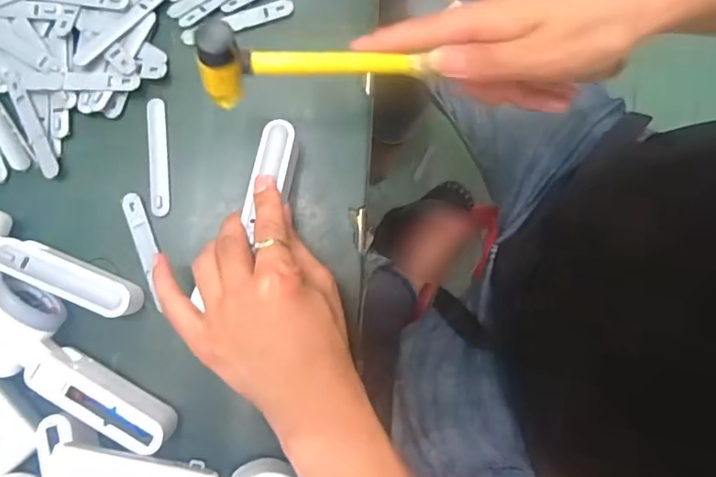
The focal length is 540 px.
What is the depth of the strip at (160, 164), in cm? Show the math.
Edge pixels: (156, 98), (160, 217)
Actual span: about 9.5 cm
Span in the image = sqrt((160 - 156)^2 + (217 - 98)^2) = 119 px
Distance = focal length * actual span / span in the image = 540 * 9.5 / 119 = 43.1 cm
